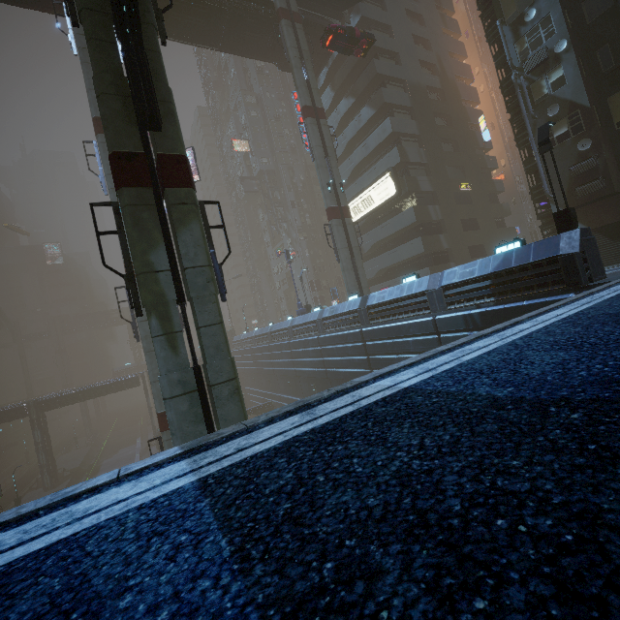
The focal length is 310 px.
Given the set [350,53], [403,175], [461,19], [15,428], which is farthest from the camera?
[15,428]

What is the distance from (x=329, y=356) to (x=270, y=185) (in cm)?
4476

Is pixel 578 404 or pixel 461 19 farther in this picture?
pixel 461 19

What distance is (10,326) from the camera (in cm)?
7169

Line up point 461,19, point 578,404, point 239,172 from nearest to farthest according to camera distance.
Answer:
point 578,404 < point 461,19 < point 239,172

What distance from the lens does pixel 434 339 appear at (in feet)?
52.1

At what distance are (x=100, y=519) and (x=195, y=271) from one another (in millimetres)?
8040

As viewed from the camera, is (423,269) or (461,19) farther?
(461,19)

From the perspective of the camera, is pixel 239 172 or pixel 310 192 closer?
pixel 310 192

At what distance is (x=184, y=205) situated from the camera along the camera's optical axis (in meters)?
9.61

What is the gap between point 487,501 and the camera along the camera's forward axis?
1.38 metres

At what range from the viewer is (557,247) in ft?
37.1

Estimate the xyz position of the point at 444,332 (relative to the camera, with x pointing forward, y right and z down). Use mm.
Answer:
(15562, 6736, 1143)

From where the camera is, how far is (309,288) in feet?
179

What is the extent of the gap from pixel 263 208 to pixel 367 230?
109 feet

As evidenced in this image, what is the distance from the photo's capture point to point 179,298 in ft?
31.4

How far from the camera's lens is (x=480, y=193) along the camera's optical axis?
116ft

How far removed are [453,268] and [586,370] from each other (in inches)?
542

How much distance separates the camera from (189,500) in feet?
6.85

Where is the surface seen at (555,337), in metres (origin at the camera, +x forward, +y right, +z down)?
(4.16, 3.29, 0.37)

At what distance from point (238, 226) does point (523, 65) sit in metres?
60.4

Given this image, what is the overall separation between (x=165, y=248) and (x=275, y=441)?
805 cm

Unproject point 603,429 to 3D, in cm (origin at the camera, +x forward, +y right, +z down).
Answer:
(172, 163, 67)
